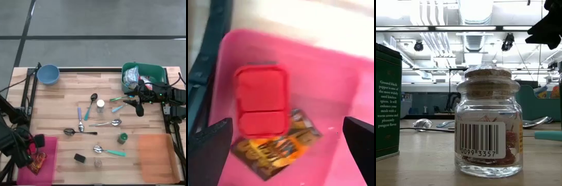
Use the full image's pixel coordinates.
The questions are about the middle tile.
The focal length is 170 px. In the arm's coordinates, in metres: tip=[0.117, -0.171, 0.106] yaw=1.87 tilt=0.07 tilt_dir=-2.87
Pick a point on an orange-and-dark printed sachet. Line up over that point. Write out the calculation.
Orange-and-dark printed sachet: at (277, 144)
Where the gripper would land: (284, 104)
Error right in the image ≈ -0.006 m
Error up in the image ≈ -0.081 m
Image right, in the arm's axes = (cos(yaw), sin(yaw)) = (cos(1.87), sin(1.87)) = (-0.295, 0.956)
Image up, in the arm's axes = (-sin(yaw), cos(yaw)) = (-0.956, -0.295)
Move = error right * image right + error up * image up = -0.006 * (-0.295, 0.956) + (-0.081) * (-0.956, -0.295) = (0.079, 0.018) m
New position = tip + move = (0.117, -0.171) + (0.079, 0.018) = (0.196, -0.153) m
Length of the move = sqrt(0.079^2 + 0.018^2) = 0.081 m
Lined up before moving (within 0.02 m)? 0.081 >= 0.02, so no
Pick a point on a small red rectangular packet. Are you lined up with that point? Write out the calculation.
Small red rectangular packet: at (262, 100)
Where the gripper would land: (284, 104)
Error right in the image ≈ -0.020 m
Error up in the image ≈ 0.003 m
Image right, in the arm's axes = (cos(yaw), sin(yaw)) = (cos(1.87), sin(1.87)) = (-0.295, 0.956)
Image up, in the arm's axes = (-sin(yaw), cos(yaw)) = (-0.956, -0.295)
Move = error right * image right + error up * image up = -0.020 * (-0.295, 0.956) + 0.003 * (-0.956, -0.295) = (0.003, -0.020) m
New position = tip + move = (0.117, -0.171) + (0.003, -0.020) = (0.120, -0.191) m
Length of the move = sqrt(0.003^2 + (-0.020)^2) = 0.02022 m
Lined up (within 0.02 m)? 0.02022 >= 0.02, so no
